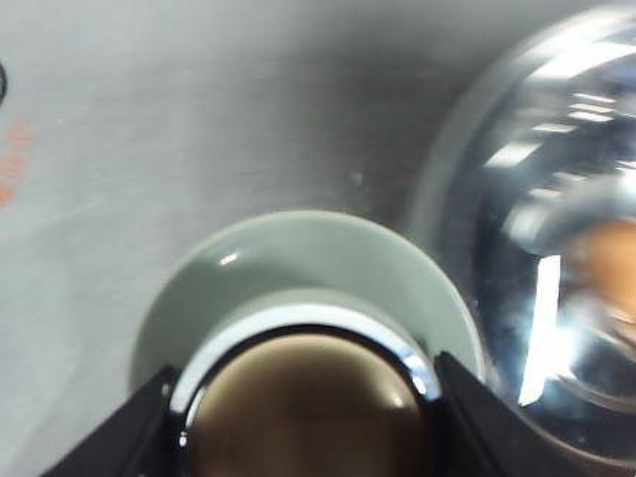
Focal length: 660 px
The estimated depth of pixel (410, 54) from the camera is 17.8 inches.
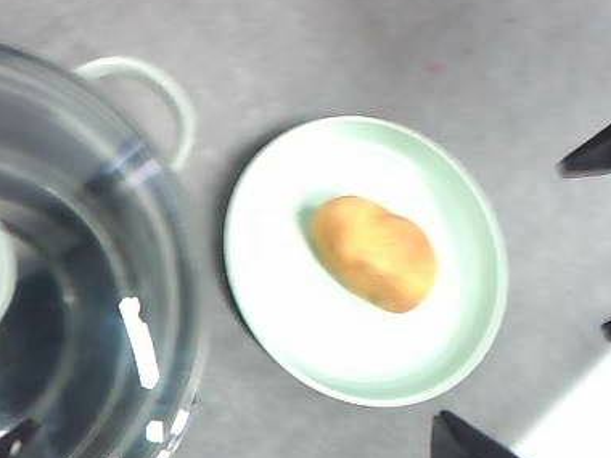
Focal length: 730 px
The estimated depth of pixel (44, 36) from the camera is 19.7 inches.
